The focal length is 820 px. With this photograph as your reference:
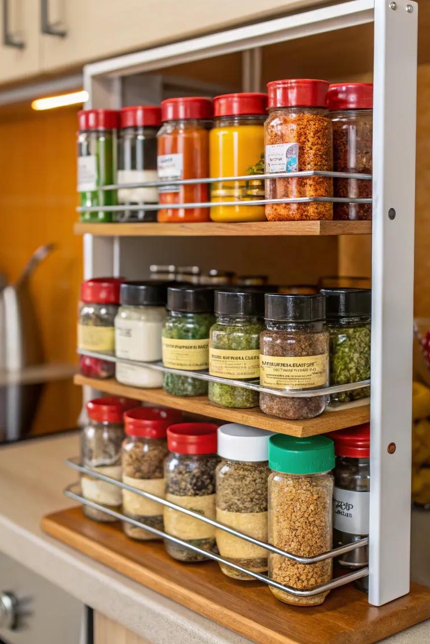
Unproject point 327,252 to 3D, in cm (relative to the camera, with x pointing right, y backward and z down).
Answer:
(19, -135, -12)

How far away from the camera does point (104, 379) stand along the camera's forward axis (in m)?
1.01

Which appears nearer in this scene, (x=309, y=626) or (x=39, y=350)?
(x=309, y=626)

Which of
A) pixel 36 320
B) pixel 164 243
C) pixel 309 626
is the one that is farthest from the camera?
pixel 36 320

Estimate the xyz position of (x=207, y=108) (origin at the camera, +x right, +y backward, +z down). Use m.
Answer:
(-0.01, -0.88, -0.23)

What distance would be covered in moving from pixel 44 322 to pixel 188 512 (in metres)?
1.43

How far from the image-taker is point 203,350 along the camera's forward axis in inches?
34.0

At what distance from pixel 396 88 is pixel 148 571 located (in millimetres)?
544

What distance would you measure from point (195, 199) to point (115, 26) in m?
0.33

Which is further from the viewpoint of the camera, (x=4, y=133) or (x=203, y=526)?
(x=4, y=133)

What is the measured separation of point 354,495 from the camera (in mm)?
796

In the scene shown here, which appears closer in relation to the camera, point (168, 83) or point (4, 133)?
point (168, 83)

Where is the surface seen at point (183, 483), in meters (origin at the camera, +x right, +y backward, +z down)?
(-0.03, -0.86, 0.17)

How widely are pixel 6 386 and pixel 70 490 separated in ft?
2.80

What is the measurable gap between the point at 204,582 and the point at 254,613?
8 cm

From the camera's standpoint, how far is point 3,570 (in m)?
1.08

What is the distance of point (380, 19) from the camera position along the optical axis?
0.73 m

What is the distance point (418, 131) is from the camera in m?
1.28

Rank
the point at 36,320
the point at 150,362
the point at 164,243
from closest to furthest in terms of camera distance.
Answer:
the point at 150,362
the point at 164,243
the point at 36,320

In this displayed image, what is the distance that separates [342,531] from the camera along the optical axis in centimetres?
81

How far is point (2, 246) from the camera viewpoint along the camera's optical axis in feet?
7.64

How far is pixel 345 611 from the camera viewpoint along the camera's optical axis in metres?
0.77

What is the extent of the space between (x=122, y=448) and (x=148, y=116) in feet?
1.29
